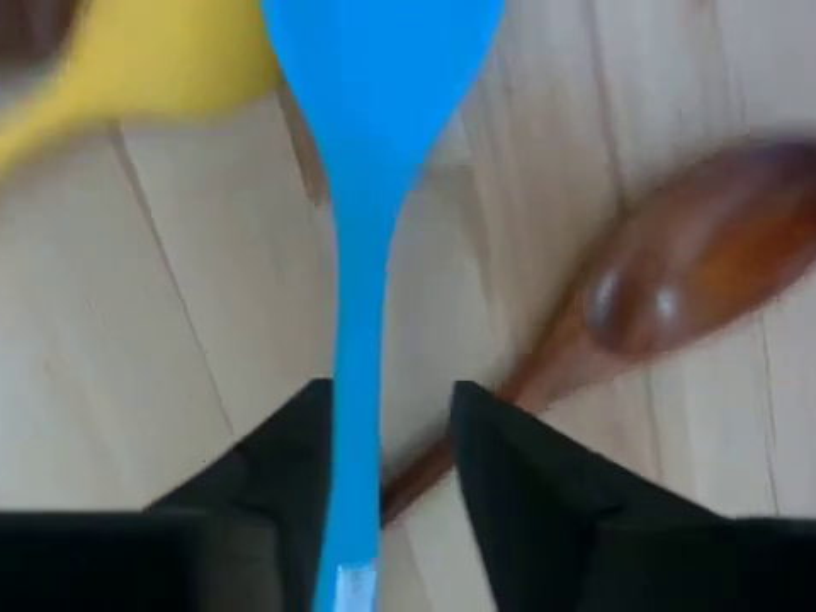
Give the lateral move that would center the gripper on the yellow spoon @ <169, 58>. Measure in m. Just the number. Positive means left.
=> +0.052
Find the gripper displacement, left-right and up-down in the camera view, that aligns it with the blue spoon @ <381, 58>. Measure in m. Just the number. Use signs: + is left and down.
=> [+0.003, -0.064]
How far away from the viewer does the yellow spoon @ <169, 58> sit? Measure in m. Just the number.
=> 0.132
To have my jaws aim straight at the yellow spoon @ <169, 58>, which way in my camera view: up or down?
=> up
Along the gripper's forward direction, how far do the fingertips have left to the blue spoon @ <381, 58>? Measure in m. Just the number.
=> 0.025
